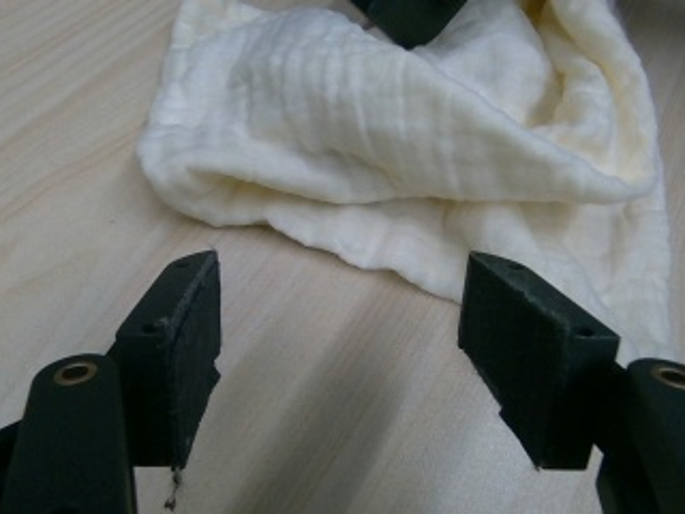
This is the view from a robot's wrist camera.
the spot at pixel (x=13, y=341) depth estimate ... 11.6 cm.
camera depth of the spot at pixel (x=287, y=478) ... 11.3 cm.
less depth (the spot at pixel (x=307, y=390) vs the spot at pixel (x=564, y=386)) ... The spot at pixel (x=564, y=386).
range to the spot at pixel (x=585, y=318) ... 7.4 cm.
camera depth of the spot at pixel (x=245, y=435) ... 11.6 cm.
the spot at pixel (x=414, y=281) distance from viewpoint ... 14.4 cm.
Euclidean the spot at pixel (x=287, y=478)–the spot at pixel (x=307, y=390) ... 2.2 cm.
